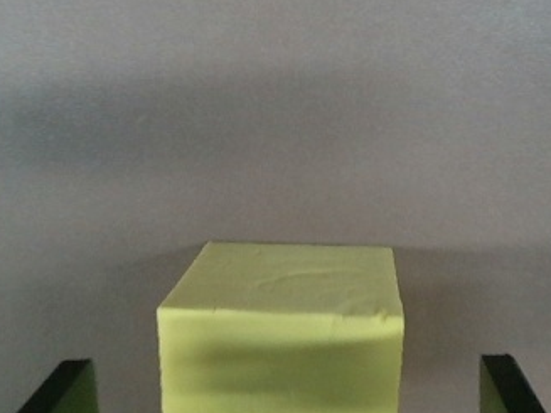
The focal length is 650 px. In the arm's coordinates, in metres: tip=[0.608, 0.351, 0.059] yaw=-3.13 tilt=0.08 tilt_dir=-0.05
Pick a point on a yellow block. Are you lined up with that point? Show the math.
Yellow block: pixel (282, 336)
Going straight down, the gripper lands at: (290, 363)
Offset right in the image ≈ -0.002 m
Offset up in the image ≈ 0.007 m
Image right, in the arm's axes = (cos(yaw), sin(yaw)) = (cos(-3.13), sin(-3.13)) = (-1.000, -0.012)
Image up, in the arm's axes = (-sin(yaw), cos(yaw)) = (0.012, -1.000)
Move = offset right × image right + offset up × image up = -0.002 × (-1.000, -0.012) + 0.007 × (0.012, -1.000) = (0.002, -0.007) m
Goal = tip + move = (0.608, 0.351) + (0.002, -0.007) = (0.610, 0.344) m
Distance to move = √(0.002² + (-0.007)²) = 0.007 m
Lined up (within 0.02 m)? 0.007 < 0.02, so yes
